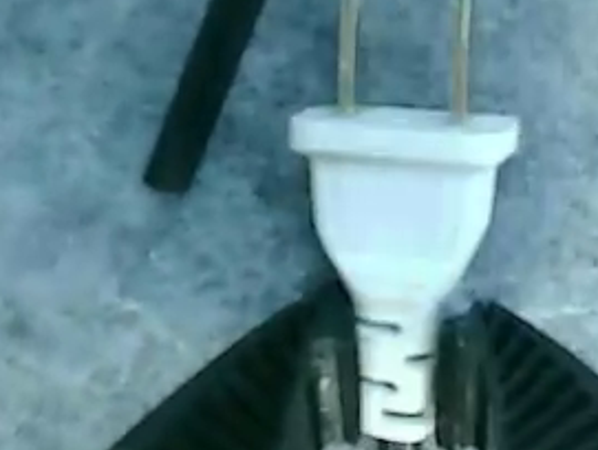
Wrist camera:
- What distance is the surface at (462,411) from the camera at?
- 11.3 centimeters.
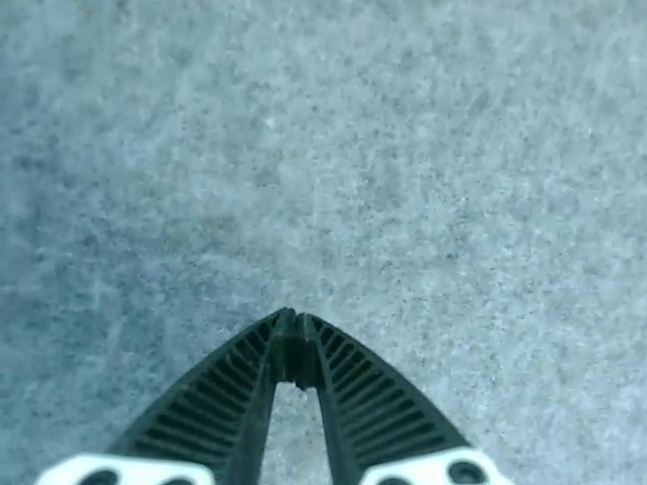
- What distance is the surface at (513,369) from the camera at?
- 14.9 centimeters.
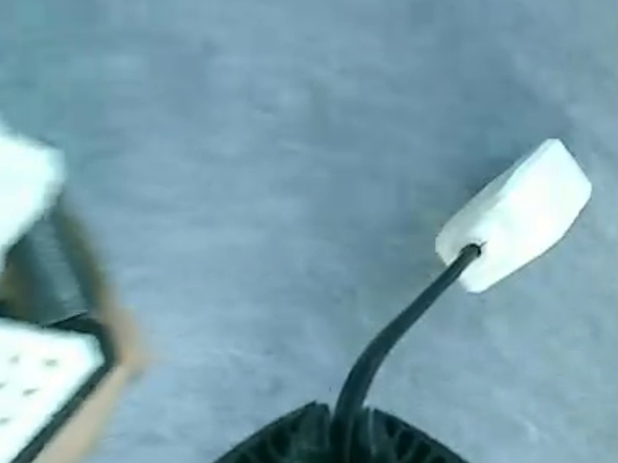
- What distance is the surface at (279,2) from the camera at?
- 22.9 centimeters.
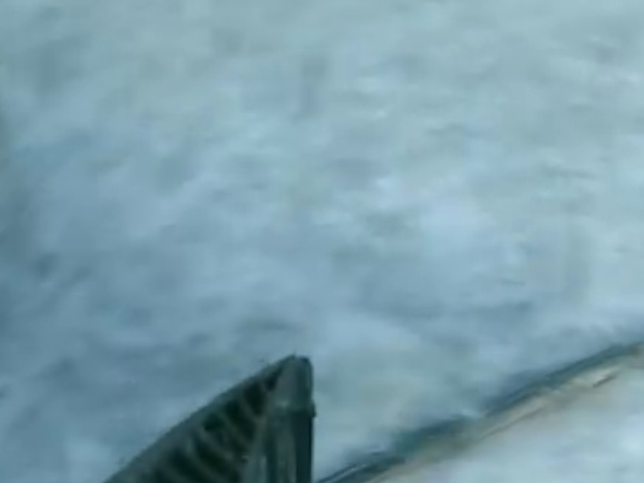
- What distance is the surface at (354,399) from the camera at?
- 15.3 centimeters.
